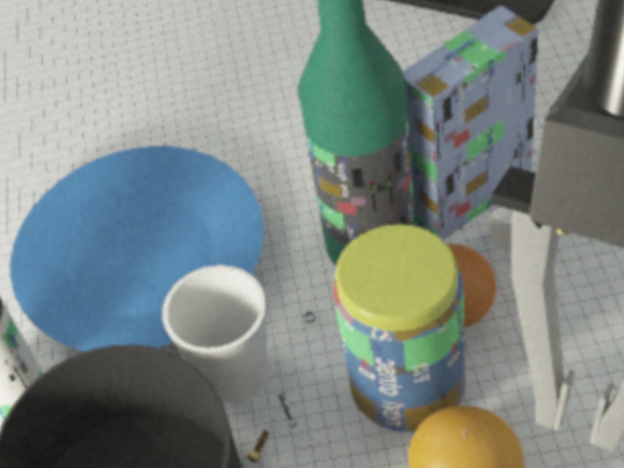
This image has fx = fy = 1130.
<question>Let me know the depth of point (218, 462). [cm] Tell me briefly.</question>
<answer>85.2 centimetres.</answer>
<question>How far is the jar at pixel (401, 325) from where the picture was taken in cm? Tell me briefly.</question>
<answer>It's 74.5 centimetres away.</answer>
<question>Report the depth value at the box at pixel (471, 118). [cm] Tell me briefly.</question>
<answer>Estimated at 87.5 centimetres.</answer>
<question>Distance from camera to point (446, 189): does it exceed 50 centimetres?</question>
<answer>yep</answer>
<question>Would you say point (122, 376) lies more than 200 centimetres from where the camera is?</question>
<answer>nope</answer>
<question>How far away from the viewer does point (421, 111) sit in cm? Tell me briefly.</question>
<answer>Roughly 85.2 centimetres.</answer>
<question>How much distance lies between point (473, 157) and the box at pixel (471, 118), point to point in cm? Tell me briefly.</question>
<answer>roughly 4.5 centimetres</answer>
